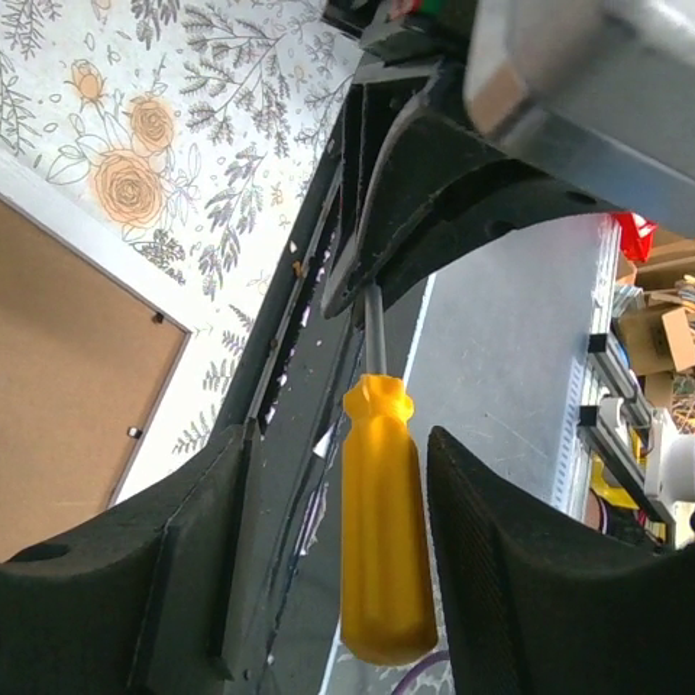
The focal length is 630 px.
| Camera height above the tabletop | 0.295 m |
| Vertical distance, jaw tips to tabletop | 0.198 m |
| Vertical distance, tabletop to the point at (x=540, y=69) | 0.271 m |
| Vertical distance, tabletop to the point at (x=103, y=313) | 0.019 m |
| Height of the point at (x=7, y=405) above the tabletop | 0.020 m |
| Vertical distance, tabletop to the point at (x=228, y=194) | 0.000 m |
